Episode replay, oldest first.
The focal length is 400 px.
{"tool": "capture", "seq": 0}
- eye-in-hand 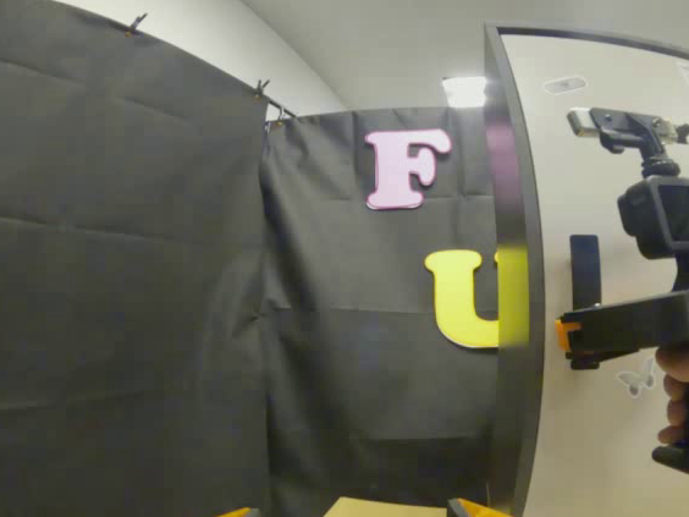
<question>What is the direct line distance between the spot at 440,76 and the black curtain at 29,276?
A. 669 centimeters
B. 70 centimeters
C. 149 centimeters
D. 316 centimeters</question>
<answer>D.</answer>
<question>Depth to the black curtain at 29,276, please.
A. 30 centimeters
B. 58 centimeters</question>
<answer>B.</answer>
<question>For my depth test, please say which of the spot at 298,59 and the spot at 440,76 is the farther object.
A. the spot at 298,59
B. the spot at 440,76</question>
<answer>B.</answer>
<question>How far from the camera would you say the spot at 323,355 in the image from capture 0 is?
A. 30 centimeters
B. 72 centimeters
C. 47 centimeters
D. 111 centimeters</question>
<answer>D.</answer>
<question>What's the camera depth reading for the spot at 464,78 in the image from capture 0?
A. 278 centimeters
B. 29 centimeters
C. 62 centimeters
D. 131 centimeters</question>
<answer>A.</answer>
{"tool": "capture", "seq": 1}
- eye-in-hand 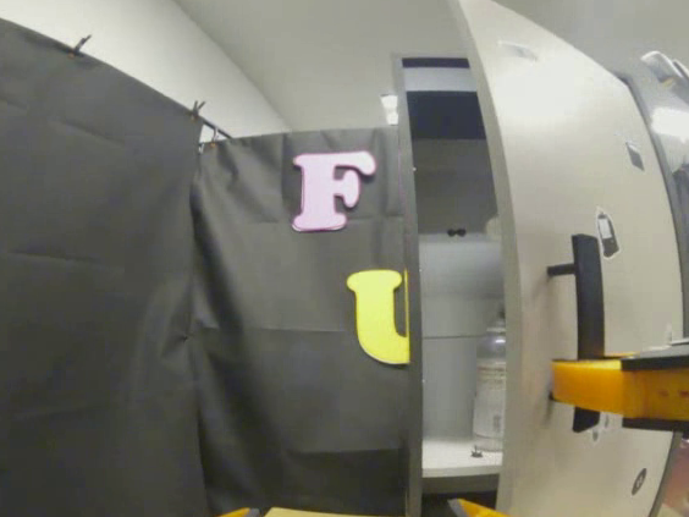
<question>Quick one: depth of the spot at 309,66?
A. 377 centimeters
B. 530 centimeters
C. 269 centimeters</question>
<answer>C.</answer>
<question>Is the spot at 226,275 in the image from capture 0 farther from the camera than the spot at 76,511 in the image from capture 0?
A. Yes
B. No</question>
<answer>A.</answer>
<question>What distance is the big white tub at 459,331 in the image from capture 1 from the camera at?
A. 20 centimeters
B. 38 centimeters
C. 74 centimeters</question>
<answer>C.</answer>
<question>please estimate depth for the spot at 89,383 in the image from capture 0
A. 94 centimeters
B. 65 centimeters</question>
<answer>B.</answer>
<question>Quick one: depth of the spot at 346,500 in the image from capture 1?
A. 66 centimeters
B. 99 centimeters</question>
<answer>B.</answer>
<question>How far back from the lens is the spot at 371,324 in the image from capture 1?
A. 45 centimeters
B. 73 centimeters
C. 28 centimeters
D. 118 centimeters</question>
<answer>D.</answer>
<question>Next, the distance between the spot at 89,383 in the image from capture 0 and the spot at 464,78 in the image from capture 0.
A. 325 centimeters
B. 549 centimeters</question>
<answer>A.</answer>
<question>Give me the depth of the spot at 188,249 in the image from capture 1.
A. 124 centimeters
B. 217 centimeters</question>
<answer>A.</answer>
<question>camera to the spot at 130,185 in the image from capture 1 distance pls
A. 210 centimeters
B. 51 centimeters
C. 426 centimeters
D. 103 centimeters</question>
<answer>D.</answer>
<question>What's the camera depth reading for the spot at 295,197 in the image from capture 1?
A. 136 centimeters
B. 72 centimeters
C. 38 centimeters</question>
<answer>A.</answer>
